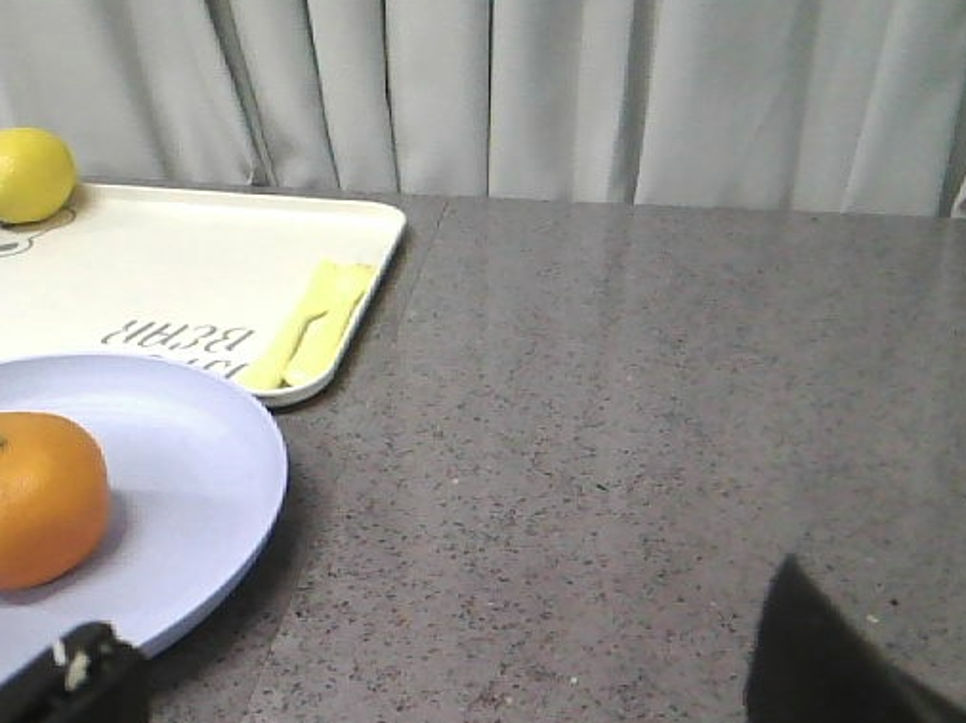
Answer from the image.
> What advance is still needed to bring the fingertips level with the plate near (201, 485) (centimeters)? Answer in JSON.
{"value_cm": 29.3}
> Estimate the left/right move needed to align the gripper with the plate near (201, 485). (in centimeters) Answer in JSON. Count right as positive.
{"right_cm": -10.6}
